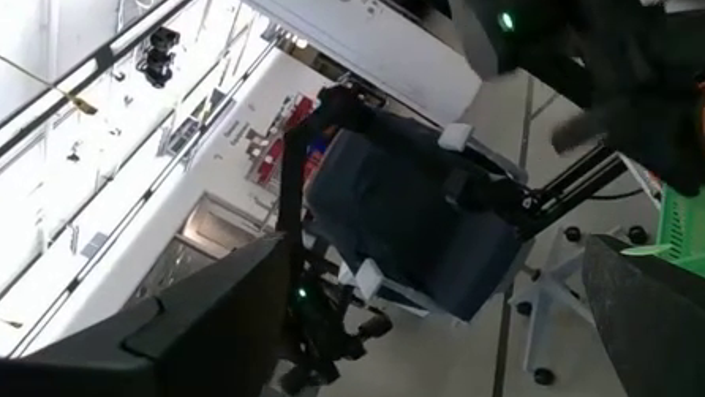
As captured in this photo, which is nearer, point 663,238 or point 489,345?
point 663,238

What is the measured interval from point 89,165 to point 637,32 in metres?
5.391

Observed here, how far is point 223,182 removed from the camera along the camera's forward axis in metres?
5.196

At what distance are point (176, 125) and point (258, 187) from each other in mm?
1004

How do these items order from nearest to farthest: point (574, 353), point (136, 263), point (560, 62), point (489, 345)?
point (560, 62), point (574, 353), point (489, 345), point (136, 263)

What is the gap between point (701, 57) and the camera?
32.7 centimetres

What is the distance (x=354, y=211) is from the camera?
1.958 m

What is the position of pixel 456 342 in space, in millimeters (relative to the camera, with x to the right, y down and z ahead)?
(552, 758, 2729)

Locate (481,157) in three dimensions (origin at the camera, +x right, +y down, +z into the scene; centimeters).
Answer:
(46.7, -14.9, 182.4)

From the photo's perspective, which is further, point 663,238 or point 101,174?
point 101,174

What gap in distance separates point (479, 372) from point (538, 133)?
1536 millimetres

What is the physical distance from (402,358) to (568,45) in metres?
3.038

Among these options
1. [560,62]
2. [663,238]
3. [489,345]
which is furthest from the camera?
[489,345]

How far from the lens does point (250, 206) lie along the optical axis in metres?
5.212

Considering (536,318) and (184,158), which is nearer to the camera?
(536,318)

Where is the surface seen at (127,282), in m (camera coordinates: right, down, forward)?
(-2.111, 0.781, 5.039)

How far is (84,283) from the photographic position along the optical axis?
497.5cm

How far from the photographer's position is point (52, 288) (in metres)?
4.900

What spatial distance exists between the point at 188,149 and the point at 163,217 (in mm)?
700

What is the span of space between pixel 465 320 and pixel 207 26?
175.61 inches

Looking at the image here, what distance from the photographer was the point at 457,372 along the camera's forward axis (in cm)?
254.8

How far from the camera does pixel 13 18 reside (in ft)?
10.337

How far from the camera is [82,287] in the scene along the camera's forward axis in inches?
195.63
